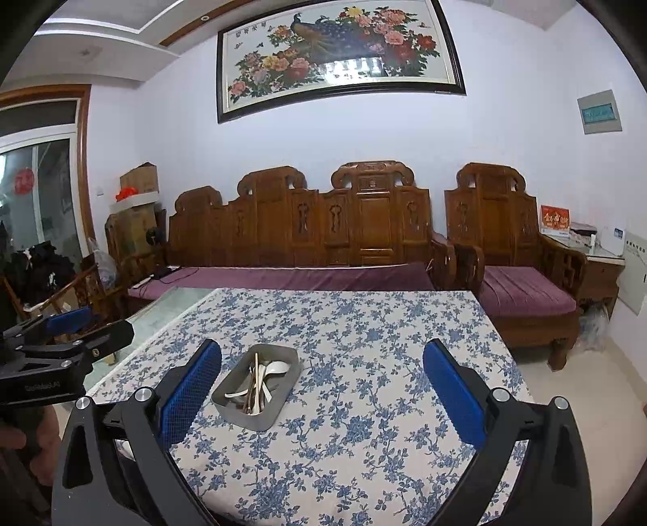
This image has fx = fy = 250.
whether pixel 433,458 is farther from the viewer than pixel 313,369 no
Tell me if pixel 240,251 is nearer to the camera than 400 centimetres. yes
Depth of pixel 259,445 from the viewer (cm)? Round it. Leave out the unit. 35
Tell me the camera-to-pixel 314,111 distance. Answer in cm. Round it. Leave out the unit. 143
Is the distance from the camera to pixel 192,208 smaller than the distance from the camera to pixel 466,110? no
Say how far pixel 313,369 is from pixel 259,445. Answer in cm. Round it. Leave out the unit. 23
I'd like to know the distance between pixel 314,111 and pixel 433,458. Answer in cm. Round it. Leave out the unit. 181
